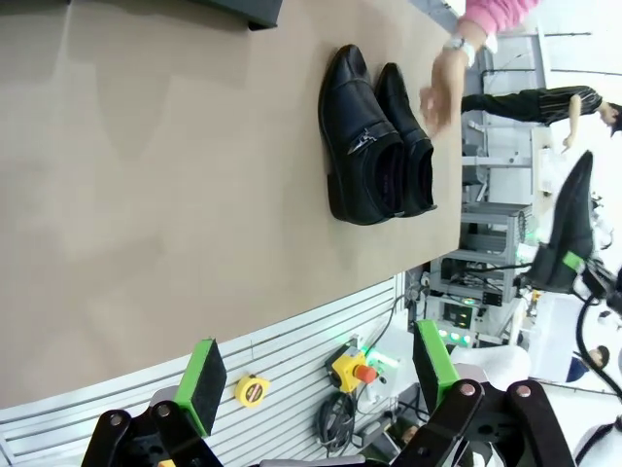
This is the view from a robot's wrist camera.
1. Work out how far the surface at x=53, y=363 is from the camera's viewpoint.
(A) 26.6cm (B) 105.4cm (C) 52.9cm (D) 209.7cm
A
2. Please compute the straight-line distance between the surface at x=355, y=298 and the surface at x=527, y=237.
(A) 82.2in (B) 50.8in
A
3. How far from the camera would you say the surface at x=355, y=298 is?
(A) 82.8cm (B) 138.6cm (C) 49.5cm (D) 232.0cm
A
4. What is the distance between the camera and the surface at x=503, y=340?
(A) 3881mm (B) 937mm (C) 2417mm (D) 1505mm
C
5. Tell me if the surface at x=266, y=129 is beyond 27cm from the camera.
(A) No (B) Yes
B
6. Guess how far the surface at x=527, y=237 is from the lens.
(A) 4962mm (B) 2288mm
B
